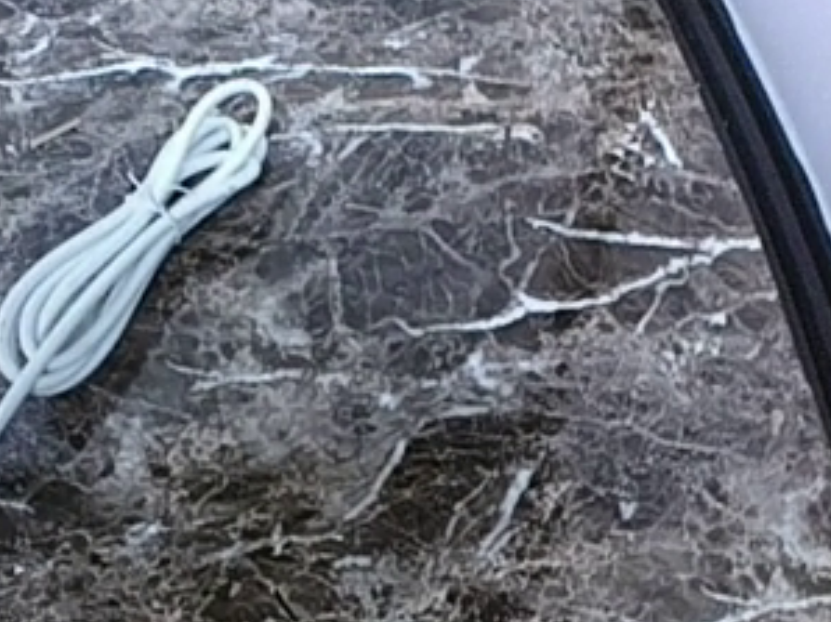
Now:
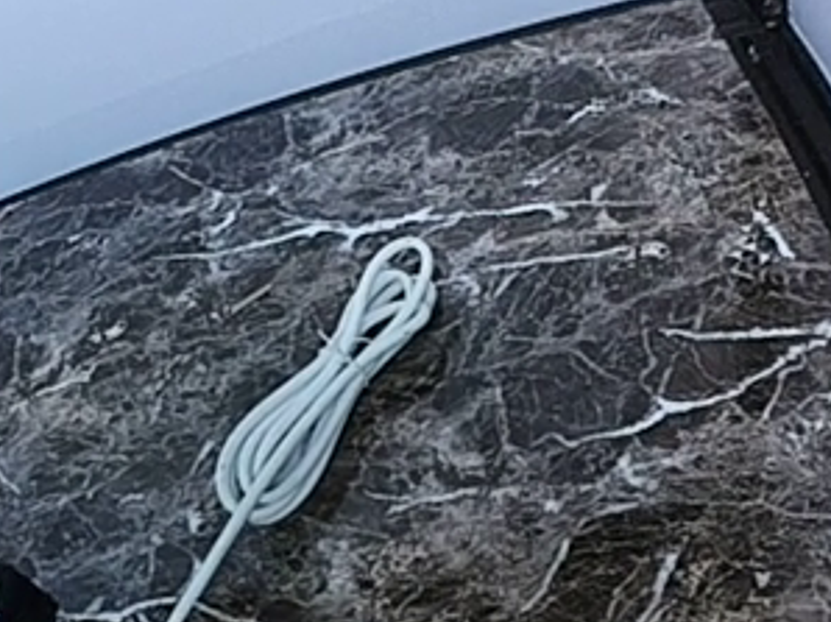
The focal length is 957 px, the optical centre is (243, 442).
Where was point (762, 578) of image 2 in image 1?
[627, 509]
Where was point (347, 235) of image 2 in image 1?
[173, 75]
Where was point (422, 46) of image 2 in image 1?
out of view
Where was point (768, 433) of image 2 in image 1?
[641, 349]
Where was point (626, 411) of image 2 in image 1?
[481, 303]
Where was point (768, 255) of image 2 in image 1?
[653, 158]
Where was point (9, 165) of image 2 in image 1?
out of view
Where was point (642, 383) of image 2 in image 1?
[502, 274]
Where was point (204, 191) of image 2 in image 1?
[17, 13]
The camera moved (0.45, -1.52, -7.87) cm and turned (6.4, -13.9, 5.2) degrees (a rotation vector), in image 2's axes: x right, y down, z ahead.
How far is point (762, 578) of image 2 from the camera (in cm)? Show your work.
Match in image 1: (627, 509)
Lens distortion: too large to triangulate
Depth by eye ~ 39.6 cm
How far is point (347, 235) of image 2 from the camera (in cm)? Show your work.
Match in image 1: (173, 75)
Lens distortion: too large to triangulate
Depth by eye ~ 59.5 cm
